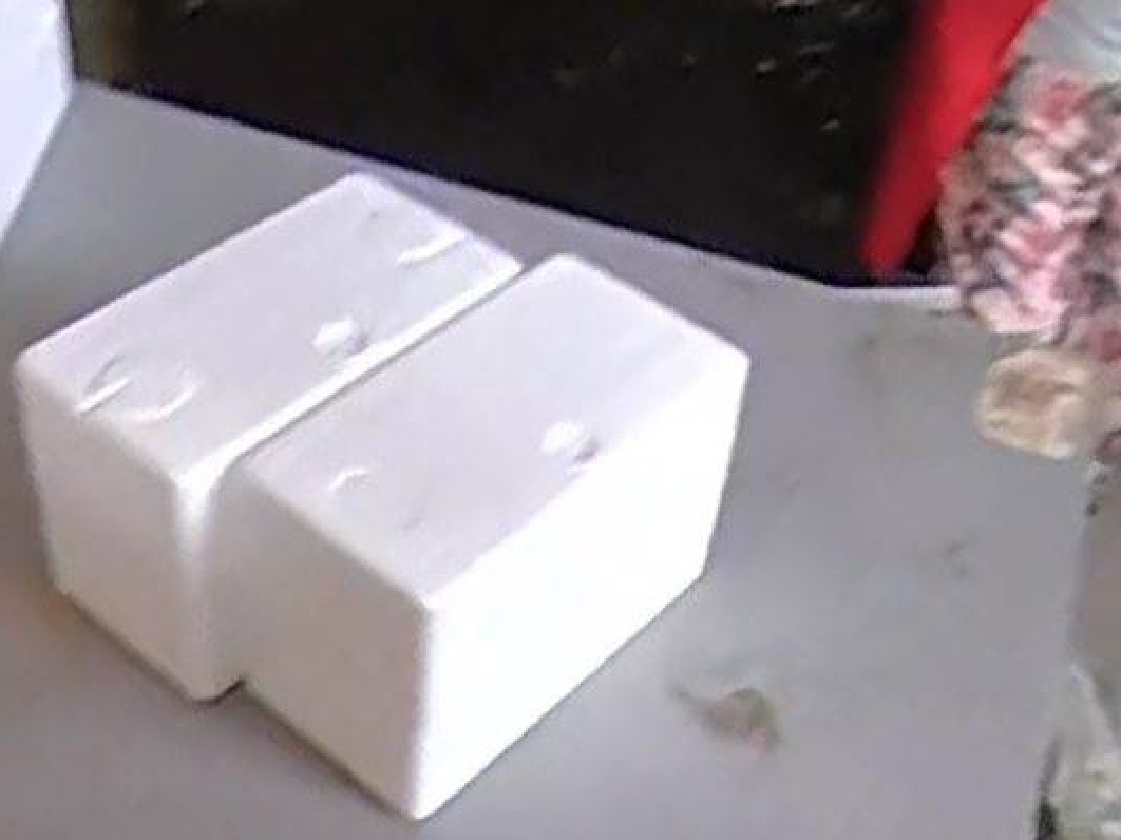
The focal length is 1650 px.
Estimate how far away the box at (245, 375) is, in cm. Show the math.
Edge pixels: (378, 178), (79, 609)
Actual size ≈ 26.0 cm
Apparent size = √((378 − 79)² + (609 − 178)²) = 525 px
Distance = focal length × actual size ÷ apparent size = 1650 × 26.0 ÷ 525 = 81.7 cm
